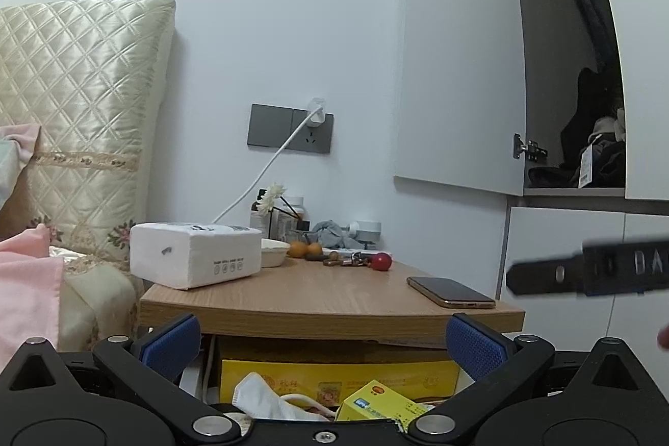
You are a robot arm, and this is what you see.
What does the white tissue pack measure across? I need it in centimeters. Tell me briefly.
The real width of the white tissue pack is roughly 6.1 cm.
